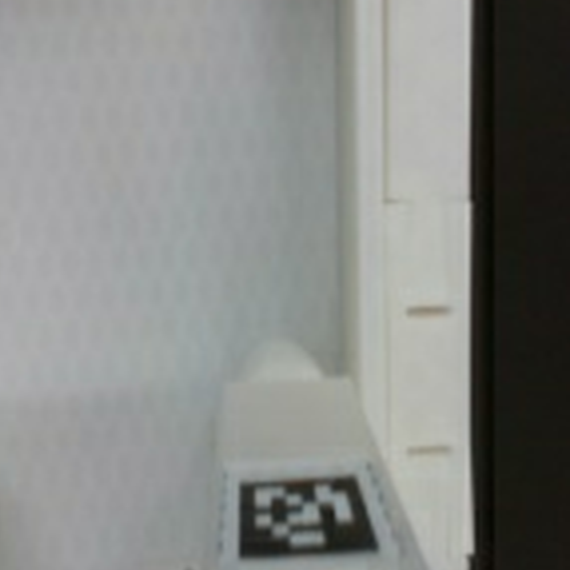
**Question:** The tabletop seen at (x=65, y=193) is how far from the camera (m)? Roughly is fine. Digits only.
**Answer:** 0.18

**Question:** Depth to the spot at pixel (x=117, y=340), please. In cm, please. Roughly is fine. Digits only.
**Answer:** 18

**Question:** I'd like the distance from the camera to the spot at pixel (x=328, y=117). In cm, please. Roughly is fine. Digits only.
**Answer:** 18

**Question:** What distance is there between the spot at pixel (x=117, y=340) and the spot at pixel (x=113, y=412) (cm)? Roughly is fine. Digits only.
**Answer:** 1

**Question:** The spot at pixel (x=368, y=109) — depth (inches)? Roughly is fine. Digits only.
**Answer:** 6

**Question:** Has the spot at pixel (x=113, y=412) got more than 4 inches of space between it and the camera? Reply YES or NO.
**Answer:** YES

